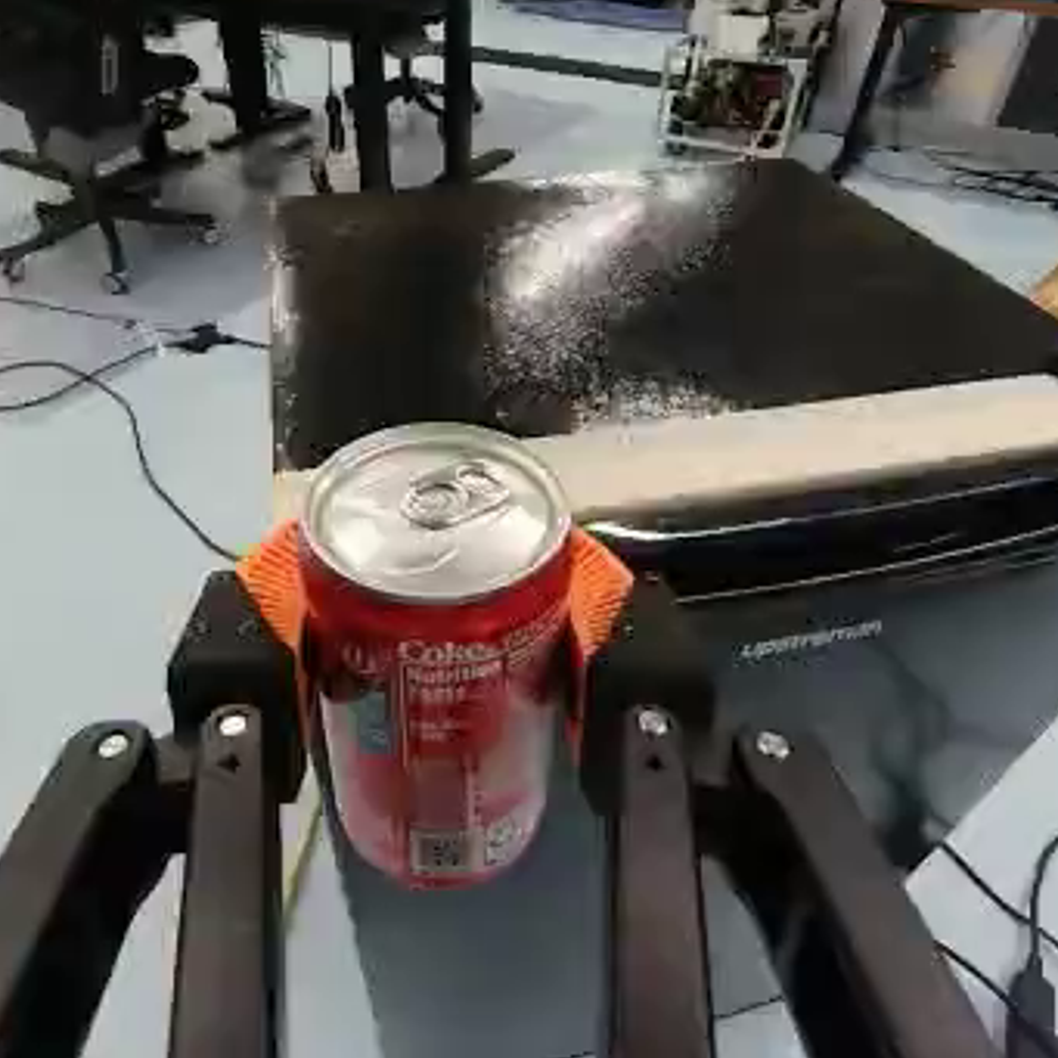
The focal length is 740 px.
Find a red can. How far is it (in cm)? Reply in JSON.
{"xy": [435, 721], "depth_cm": 15.3}
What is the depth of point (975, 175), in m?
2.85
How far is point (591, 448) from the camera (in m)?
0.35
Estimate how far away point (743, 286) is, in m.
0.48
